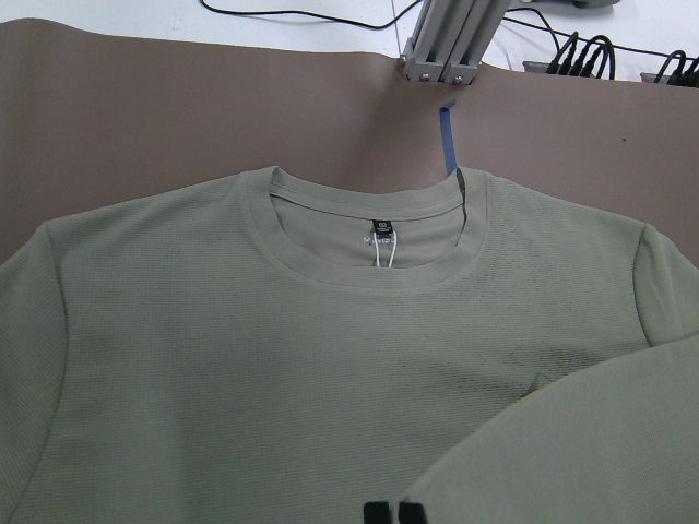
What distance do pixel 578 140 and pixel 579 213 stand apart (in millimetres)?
85

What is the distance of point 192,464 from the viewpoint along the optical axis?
30.8 cm

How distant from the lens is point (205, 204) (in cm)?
38.6

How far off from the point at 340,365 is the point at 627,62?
62.4 centimetres

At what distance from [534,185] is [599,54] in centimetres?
26.6

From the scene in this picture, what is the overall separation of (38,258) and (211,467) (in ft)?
0.611

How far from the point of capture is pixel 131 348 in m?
0.332

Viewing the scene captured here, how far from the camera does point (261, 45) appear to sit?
609mm

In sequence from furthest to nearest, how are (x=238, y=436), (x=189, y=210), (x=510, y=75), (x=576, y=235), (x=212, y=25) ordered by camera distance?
(x=212, y=25), (x=510, y=75), (x=576, y=235), (x=189, y=210), (x=238, y=436)

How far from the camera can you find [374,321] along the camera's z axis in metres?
0.368

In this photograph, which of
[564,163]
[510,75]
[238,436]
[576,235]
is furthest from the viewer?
[510,75]

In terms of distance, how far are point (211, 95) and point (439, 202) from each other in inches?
8.47

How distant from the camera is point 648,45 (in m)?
0.723

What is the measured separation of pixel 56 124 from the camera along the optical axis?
1.292 feet

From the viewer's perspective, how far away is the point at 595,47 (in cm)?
60.5

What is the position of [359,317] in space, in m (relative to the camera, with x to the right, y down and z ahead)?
(0.007, 0.041, 0.368)

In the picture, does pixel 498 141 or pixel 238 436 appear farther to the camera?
pixel 498 141

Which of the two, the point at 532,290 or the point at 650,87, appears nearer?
the point at 532,290

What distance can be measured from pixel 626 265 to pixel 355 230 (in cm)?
23.5

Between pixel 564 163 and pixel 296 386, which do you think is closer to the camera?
pixel 296 386

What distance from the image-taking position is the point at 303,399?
0.336m

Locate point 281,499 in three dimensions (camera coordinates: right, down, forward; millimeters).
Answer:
(-42, 146, 308)

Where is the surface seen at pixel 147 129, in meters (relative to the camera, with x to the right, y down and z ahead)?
(-0.164, -0.106, 0.407)
